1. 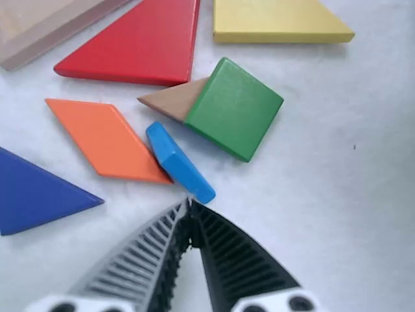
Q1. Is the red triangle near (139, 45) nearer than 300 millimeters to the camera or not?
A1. Yep.

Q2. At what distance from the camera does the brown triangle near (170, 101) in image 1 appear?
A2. About 140 millimeters.

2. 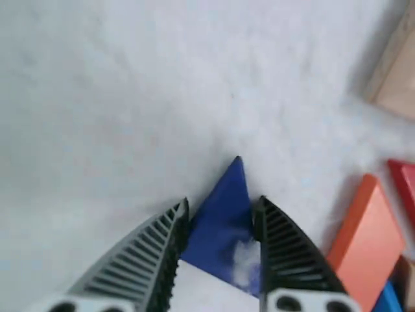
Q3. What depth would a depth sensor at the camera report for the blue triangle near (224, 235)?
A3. About 121 millimeters.

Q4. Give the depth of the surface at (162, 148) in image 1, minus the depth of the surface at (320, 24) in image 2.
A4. 21 millimeters.

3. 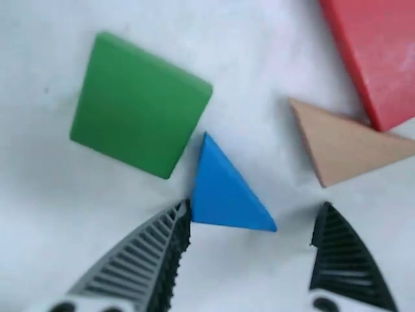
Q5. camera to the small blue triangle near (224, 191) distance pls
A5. About 113 millimeters.

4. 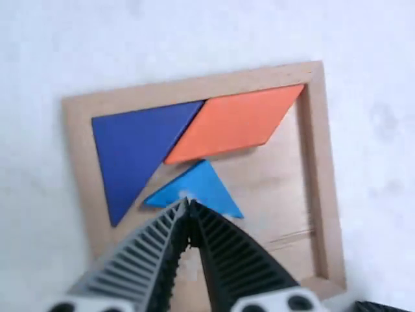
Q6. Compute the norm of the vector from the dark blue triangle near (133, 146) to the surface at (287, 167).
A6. About 78 millimeters.

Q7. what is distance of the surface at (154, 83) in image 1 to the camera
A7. About 149 millimeters.

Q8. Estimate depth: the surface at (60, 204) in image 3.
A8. About 125 millimeters.

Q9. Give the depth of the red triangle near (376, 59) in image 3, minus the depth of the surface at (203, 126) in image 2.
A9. -28 millimeters.

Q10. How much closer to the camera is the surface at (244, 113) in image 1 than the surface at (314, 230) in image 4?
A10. 23 millimeters.

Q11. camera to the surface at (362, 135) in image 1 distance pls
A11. About 142 millimeters.

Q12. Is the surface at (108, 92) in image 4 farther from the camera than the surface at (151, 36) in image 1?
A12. Nope.

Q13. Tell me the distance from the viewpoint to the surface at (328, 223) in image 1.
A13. About 136 millimeters.

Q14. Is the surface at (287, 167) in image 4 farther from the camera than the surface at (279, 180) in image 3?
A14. Yep.

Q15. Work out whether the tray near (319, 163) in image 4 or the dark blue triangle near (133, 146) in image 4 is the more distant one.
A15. The tray.

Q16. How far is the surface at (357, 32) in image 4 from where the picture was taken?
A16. About 160 millimeters.

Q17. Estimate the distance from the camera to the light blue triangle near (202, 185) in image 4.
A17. About 140 millimeters.

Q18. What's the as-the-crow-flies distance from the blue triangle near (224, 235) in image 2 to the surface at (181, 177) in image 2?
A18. About 30 millimeters.

